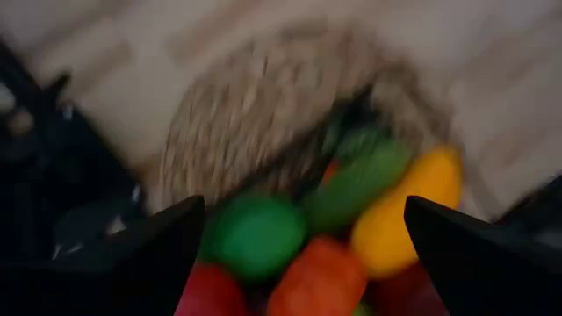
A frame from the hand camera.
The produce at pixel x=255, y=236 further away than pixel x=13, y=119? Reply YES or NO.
NO
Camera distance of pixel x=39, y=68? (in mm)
300 mm
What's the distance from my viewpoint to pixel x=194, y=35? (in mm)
313 mm
